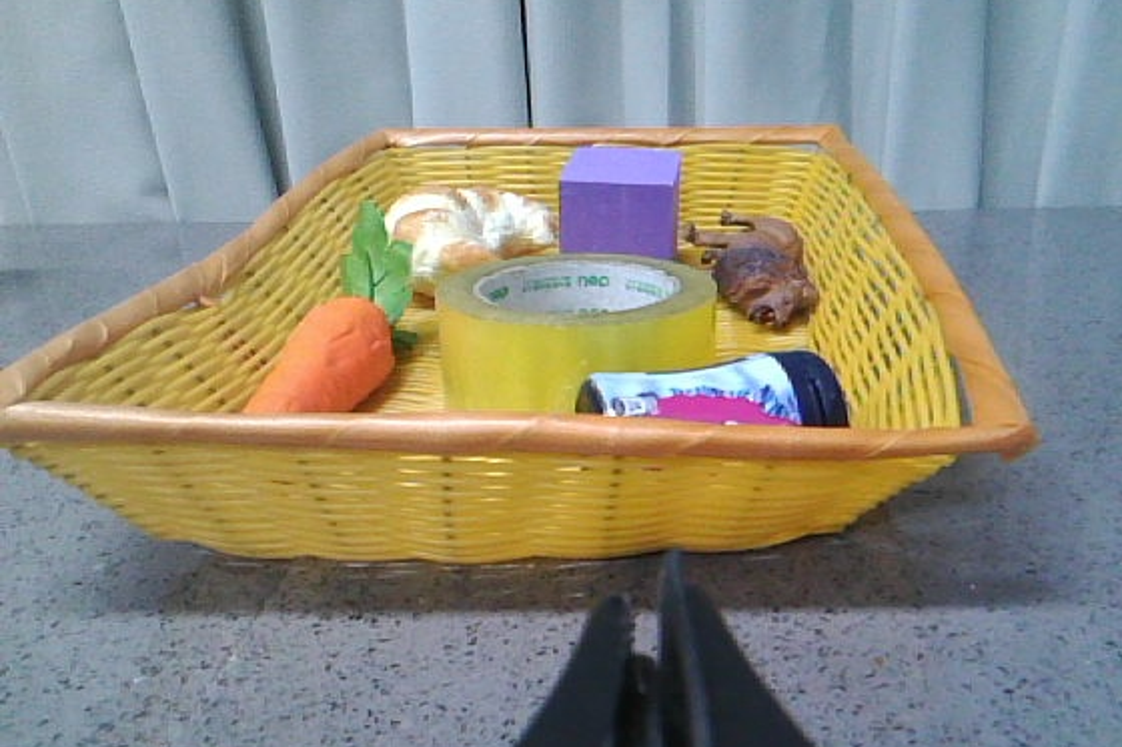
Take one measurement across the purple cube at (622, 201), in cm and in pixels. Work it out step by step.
Physical size ≈ 6.1 cm
Opposite edges: (560, 197), (678, 205)
Size in the image = √((678 - 560)² + (205 - 197)²) = 118 px
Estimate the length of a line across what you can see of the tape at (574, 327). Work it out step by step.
Physical size ≈ 10.4 cm
Opposite edges: (439, 333), (716, 333)
Size in the image = 716 - 439 = 277 px
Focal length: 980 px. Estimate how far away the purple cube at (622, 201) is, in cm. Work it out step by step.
Distance from the camera = focal length · physical size / size in the image = 980 · 6.1 / 118 = 50.7 cm
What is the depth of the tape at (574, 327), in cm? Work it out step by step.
Distance from the camera = focal length · physical size / size in the image = 980 · 10.4 / 277 = 36.8 cm
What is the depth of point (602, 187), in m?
0.50
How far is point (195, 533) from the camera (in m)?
0.29
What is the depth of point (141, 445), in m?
0.26
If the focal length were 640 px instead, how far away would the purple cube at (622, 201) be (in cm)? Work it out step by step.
Distance from the camera = focal length · physical size / size in the image = 640 · 6.1 / 118 = 33.1 cm
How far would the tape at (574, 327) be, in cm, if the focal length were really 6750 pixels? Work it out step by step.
Distance from the camera = focal length · physical size / size in the image = 6750 · 10.4 / 277 = 253.4 cm
